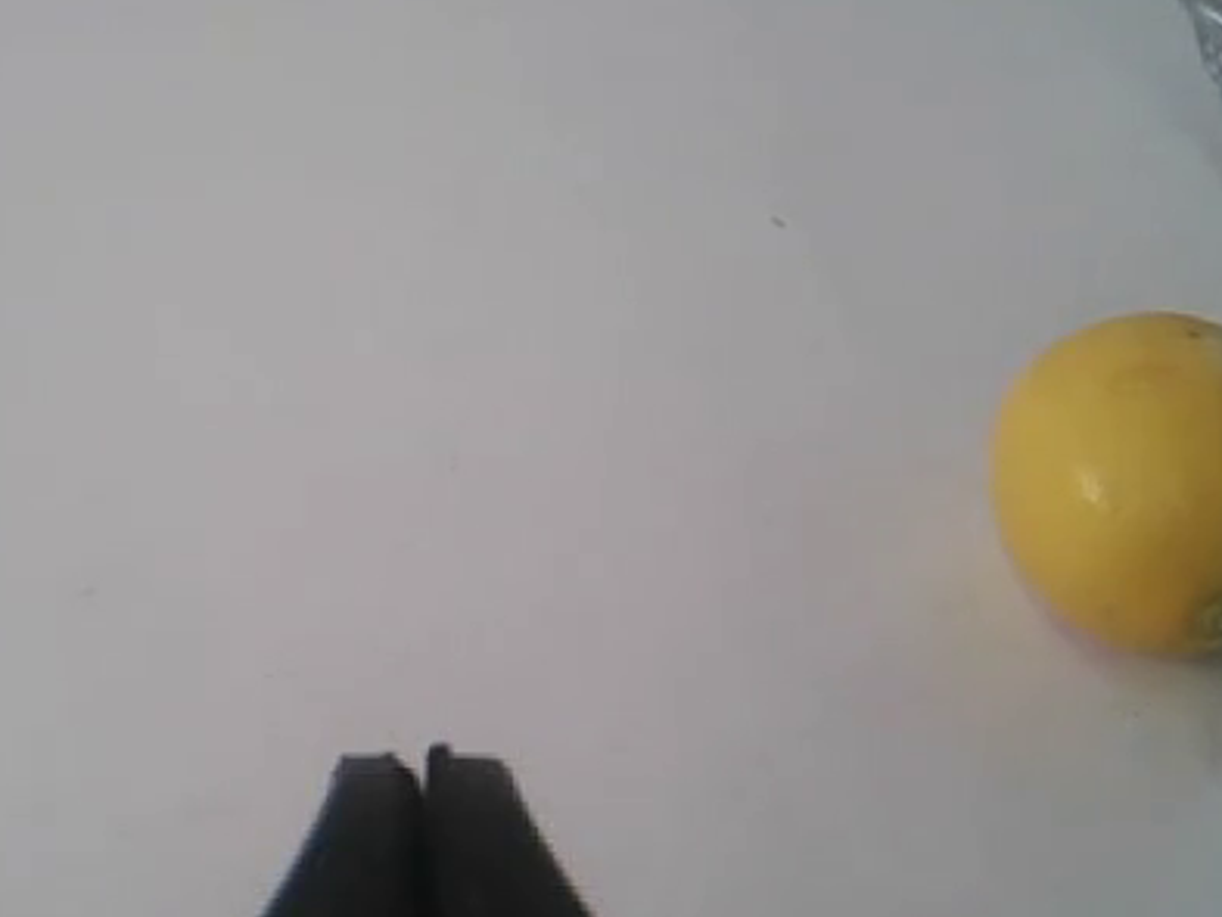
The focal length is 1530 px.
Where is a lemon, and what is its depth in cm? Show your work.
Position in the image: (1161, 452)
Edges: (1162, 315), (1162, 654)
Size in pixels = 654 − 315 = 339 px
Actual size ≈ 5.9 cm
Distance = focal length × actual size ÷ size in pixels = 1530 × 5.9 ÷ 339 = 26.6 cm
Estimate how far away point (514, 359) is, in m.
0.366
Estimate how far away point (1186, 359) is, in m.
0.263
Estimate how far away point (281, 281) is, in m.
0.400
